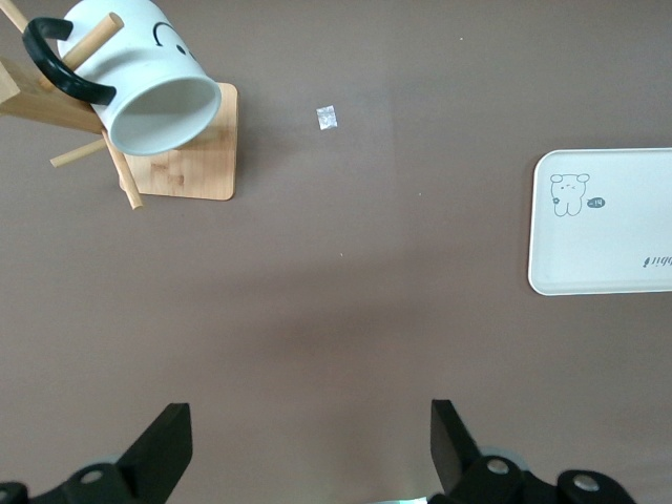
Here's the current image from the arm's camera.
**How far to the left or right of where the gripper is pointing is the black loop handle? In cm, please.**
left: 17.4

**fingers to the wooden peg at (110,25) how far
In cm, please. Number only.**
24.5

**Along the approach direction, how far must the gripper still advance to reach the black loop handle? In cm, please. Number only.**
10.4

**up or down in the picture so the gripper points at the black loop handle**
up

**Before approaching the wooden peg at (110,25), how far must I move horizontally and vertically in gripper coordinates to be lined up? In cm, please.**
left: 12.5 and up: 19.1

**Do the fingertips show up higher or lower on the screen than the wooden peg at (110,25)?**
lower

